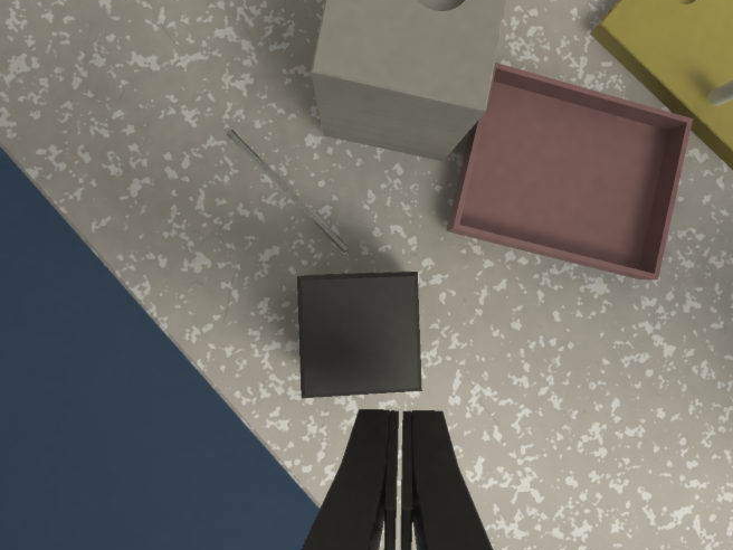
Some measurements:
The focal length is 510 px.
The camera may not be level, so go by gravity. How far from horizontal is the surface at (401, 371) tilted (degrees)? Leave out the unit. 0
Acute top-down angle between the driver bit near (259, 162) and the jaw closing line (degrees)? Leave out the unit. 44
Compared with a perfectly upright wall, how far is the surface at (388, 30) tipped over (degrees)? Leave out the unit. 90
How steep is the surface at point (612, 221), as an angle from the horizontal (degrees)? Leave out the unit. 0
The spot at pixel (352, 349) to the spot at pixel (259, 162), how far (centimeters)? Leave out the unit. 9
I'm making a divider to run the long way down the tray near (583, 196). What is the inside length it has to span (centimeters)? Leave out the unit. 8
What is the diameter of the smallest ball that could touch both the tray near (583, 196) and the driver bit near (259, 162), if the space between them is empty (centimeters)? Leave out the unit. 4
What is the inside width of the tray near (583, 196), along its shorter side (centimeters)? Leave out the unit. 6
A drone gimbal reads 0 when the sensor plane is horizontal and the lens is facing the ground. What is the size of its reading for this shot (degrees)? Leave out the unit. 2
